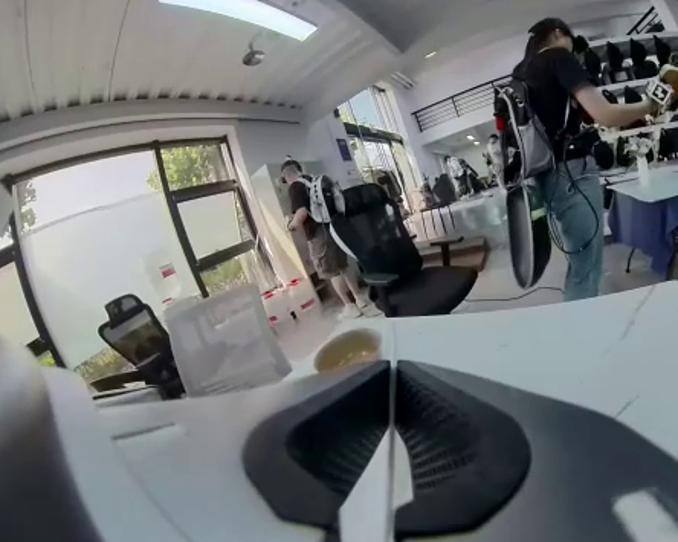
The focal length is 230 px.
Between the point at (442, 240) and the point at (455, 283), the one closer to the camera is the point at (455, 283).
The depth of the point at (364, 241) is 4.6 ft.
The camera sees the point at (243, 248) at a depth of 10.0 ft.
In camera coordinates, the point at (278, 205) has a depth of 8.6 ft.
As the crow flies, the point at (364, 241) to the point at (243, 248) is 7.2 ft.
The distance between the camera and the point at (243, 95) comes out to 8.2 ft.
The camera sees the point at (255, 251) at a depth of 10.4 ft.
